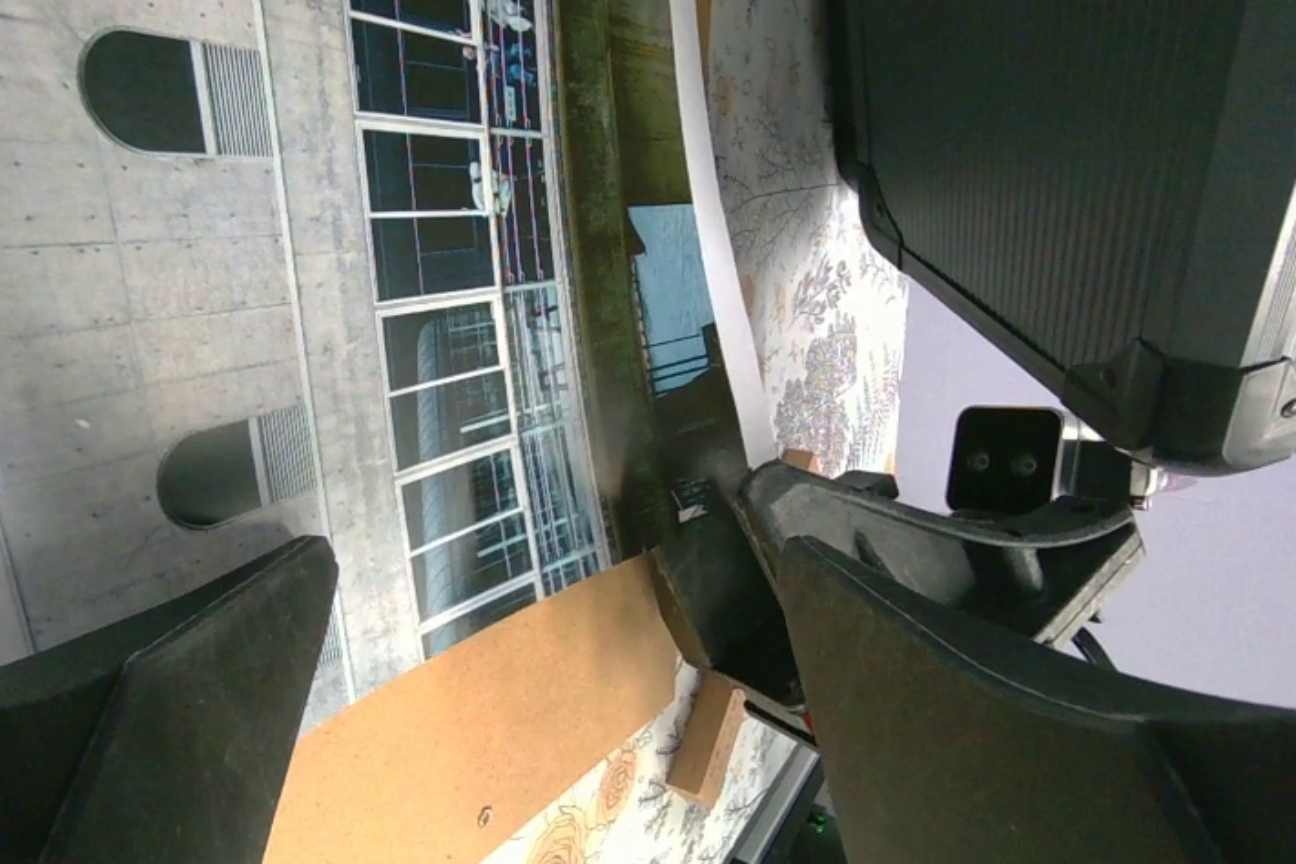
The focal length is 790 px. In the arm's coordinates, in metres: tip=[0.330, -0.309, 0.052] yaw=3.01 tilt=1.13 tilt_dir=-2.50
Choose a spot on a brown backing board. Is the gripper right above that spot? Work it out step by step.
Brown backing board: at (491, 728)
Spot straight below the gripper: (406, 513)
Gap right in the picture ~ 0.029 m
Gap up in the picture ~ -0.066 m
Picture right, in the arm's axes = (cos(yaw), sin(yaw)) = (cos(3.01), sin(3.01)) = (-0.991, 0.131)
Picture up, in the arm's axes = (-sin(yaw), cos(yaw)) = (-0.131, -0.991)
Move = gap right * picture right + gap up * picture up = 0.029 * (-0.991, 0.131) + (-0.066) * (-0.131, -0.991) = (-0.020, 0.069) m
New position = tip + move = (0.330, -0.309) + (-0.020, 0.069) = (0.310, -0.240) m
Distance to move = sqrt((-0.020)**2 + 0.069**2) = 0.072 m
Lined up (within 0.02 m)? 0.072 >= 0.02, so no
